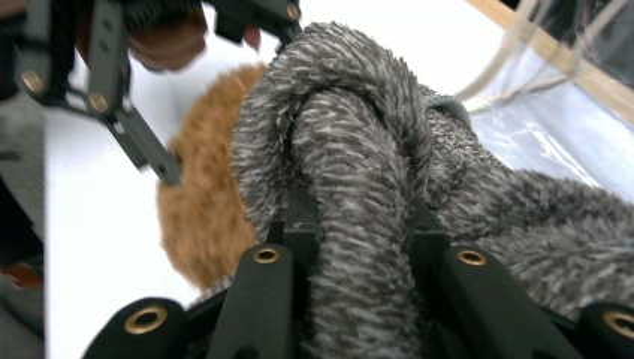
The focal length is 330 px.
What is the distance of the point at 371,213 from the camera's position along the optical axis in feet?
0.242

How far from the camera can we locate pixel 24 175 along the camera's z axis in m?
1.044

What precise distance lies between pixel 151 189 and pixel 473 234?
0.724 ft

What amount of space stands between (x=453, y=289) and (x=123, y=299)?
20.1 cm

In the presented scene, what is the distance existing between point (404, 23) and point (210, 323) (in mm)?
418

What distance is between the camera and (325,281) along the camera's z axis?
69 millimetres

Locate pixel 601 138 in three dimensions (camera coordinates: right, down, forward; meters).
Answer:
(0.267, -0.039, 0.300)

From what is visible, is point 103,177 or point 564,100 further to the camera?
point 564,100

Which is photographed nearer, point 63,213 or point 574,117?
point 63,213

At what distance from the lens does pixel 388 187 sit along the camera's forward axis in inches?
3.05

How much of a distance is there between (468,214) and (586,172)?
0.257 metres

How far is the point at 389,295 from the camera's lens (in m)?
0.066

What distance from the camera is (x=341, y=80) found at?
0.279 ft

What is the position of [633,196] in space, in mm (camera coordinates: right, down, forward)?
(257, 13, 261)

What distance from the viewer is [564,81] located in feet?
1.141

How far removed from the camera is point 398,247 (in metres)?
0.073

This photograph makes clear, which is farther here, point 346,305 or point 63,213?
point 63,213

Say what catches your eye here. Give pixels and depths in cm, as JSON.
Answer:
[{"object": "scarf", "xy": [359, 150], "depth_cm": 8.0}, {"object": "bear", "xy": [202, 217], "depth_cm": 15.2}]
